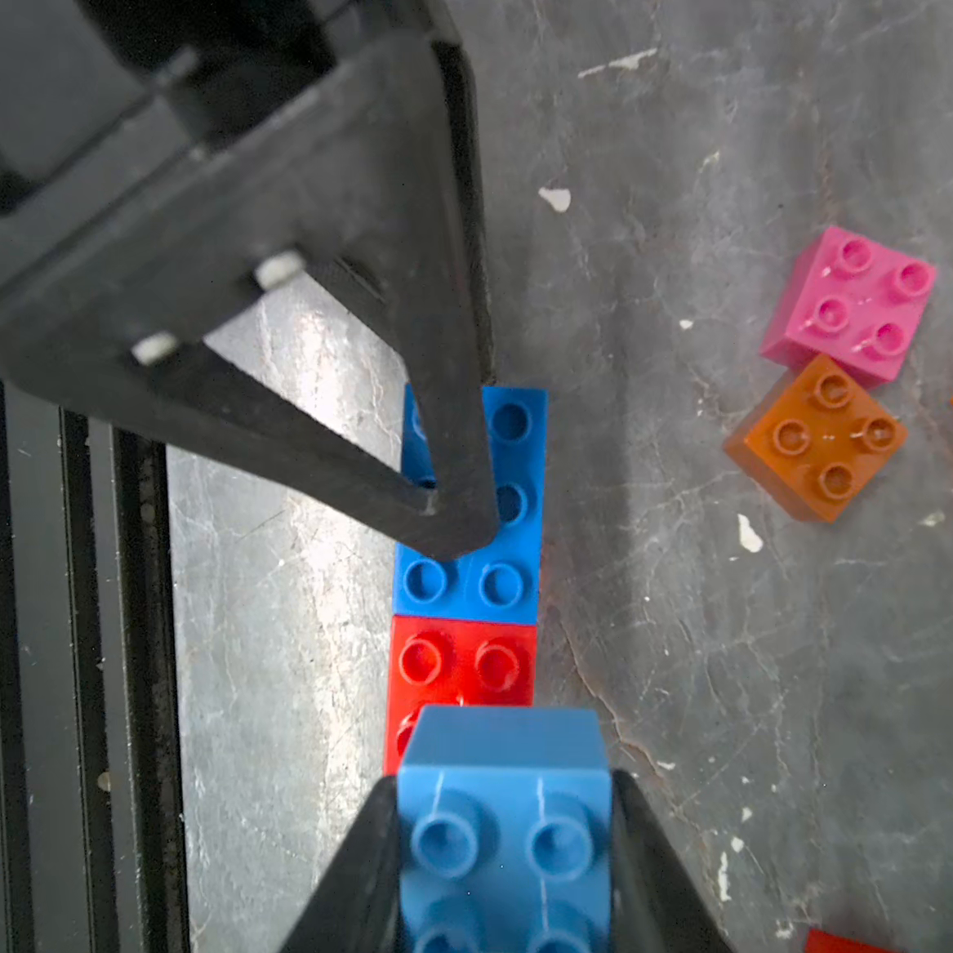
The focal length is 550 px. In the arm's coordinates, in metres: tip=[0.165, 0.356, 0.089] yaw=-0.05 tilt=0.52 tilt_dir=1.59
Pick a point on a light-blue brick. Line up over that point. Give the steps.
Light-blue brick: pixel (505, 816)
Spot straight below the gripper: (504, 802)
Offset right in the picture ≈ 0.001 m
Offset up in the picture ≈ 0.005 m (measured in the arm's xy plane; from this camera angle, the point appears below the landing spot)
Picture right, in the arm's axes = (cos(yaw), sin(yaw)) = (cos(-0.05), sin(-0.05)) = (0.999, -0.050)
Picture up, in the arm's axes = (-sin(yaw), cos(yaw)) = (0.050, 0.999)
Move = offset right · picture right + offset up · picture up = 0.001 · (0.999, -0.050) + 0.005 · (0.050, 0.999) = (0.001, 0.005) m
Goal = tip + move = (0.165, 0.356) + (0.001, 0.005) = (0.166, 0.361) m
Distance to move = √(0.001² + 0.005²) = 0.005 m
Lined up to begin with (within 0.02 m)? 0.005 < 0.02, so yes
